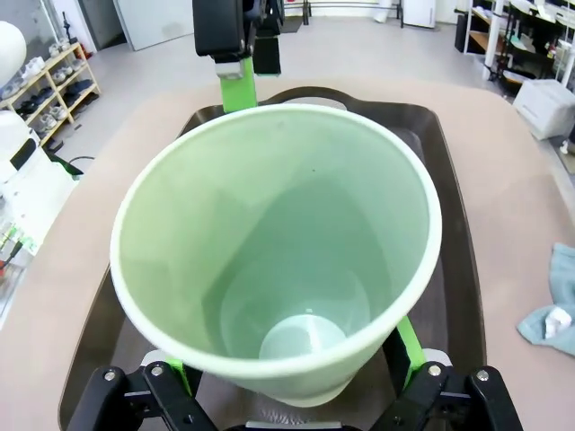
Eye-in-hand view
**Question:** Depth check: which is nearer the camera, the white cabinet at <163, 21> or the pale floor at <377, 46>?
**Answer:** the pale floor

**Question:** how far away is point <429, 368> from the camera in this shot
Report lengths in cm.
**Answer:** 9.2 centimetres

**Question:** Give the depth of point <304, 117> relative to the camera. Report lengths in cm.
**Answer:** 11.5 centimetres

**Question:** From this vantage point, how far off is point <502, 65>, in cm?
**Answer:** 186.3 centimetres

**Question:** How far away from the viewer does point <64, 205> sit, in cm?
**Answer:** 34.5 centimetres

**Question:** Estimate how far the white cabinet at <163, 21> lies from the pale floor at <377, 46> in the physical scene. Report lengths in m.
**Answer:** 2.483 metres

